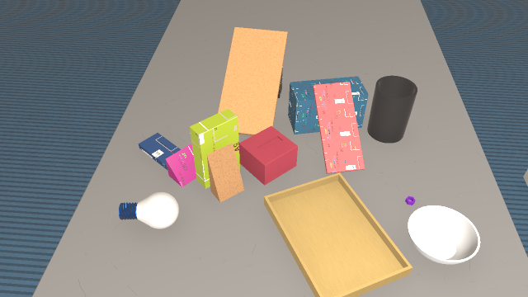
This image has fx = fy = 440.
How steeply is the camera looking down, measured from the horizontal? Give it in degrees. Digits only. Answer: 43
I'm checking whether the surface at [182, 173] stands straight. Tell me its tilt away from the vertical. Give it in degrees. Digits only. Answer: 43
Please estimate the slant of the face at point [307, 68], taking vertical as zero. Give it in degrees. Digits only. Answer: 90
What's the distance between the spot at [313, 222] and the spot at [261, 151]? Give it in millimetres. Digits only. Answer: 145
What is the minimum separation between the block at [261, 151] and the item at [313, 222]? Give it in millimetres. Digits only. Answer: 36
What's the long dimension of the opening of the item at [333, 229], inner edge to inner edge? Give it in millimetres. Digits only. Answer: 187
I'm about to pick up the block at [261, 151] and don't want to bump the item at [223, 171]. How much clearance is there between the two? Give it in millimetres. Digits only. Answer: 30
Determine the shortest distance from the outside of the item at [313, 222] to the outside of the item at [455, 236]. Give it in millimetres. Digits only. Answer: 21
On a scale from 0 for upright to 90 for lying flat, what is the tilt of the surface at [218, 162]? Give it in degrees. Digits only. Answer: 19
